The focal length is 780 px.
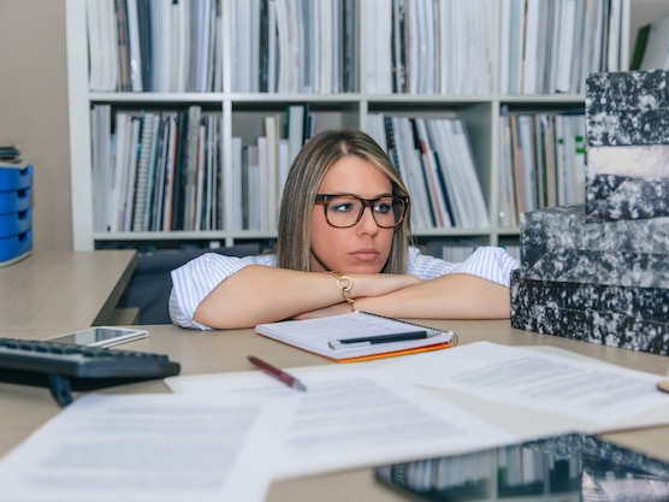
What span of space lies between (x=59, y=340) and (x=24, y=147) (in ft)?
5.78

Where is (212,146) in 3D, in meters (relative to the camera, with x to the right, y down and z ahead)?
(-0.37, -0.32, 2.39)

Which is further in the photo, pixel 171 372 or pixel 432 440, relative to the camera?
pixel 171 372

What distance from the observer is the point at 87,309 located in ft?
4.40

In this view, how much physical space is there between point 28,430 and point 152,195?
5.78 ft

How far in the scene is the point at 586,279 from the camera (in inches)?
39.6

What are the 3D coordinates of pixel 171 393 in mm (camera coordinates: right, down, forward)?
(-159, 139, 767)

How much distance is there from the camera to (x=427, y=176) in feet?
8.15

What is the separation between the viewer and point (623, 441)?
0.62 meters

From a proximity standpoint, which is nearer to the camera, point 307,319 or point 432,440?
point 432,440

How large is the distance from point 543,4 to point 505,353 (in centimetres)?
185

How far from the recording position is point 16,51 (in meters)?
2.56

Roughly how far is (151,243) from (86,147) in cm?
40

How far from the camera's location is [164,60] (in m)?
2.33

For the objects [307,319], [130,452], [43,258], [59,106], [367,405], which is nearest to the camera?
[130,452]

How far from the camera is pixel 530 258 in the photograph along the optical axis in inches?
42.5

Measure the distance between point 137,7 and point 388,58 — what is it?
759 mm

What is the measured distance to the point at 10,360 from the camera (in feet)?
2.56

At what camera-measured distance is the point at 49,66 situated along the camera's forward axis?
259cm

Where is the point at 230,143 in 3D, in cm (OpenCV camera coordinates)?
(-31, -32, 235)

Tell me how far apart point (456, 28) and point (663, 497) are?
6.96 ft

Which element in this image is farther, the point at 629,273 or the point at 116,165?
the point at 116,165

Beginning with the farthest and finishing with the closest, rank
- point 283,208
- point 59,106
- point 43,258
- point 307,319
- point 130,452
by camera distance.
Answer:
point 59,106
point 43,258
point 283,208
point 307,319
point 130,452
